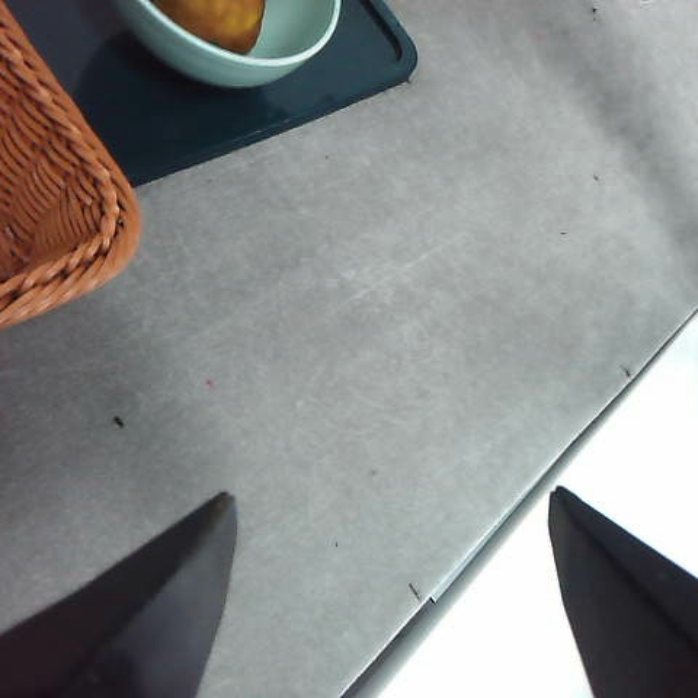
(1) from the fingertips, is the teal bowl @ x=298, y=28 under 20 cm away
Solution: No
